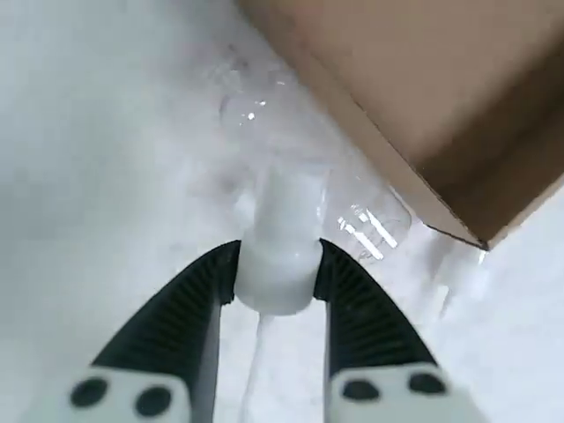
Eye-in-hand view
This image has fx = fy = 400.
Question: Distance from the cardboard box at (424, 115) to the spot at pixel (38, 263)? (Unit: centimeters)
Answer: 21

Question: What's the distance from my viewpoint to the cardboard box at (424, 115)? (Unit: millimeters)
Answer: 208

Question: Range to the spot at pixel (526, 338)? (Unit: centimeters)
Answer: 24

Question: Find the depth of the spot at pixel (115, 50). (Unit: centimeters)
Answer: 18

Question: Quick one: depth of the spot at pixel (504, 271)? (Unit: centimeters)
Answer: 23

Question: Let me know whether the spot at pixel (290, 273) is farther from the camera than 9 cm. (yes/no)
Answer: Yes.

